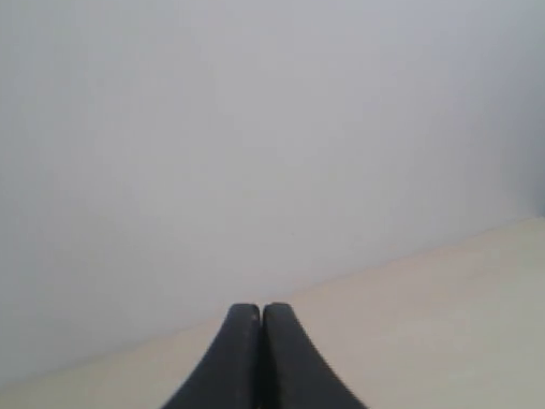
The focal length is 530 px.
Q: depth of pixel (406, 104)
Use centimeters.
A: 63.9 centimetres
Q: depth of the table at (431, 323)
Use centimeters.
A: 56.3 centimetres
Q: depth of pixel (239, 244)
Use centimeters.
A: 67.4 centimetres
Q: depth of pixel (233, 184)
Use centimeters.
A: 64.6 centimetres
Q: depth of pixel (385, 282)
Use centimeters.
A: 67.2 centimetres
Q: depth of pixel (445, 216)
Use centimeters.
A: 69.9 centimetres
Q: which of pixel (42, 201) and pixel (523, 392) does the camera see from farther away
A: pixel (42, 201)
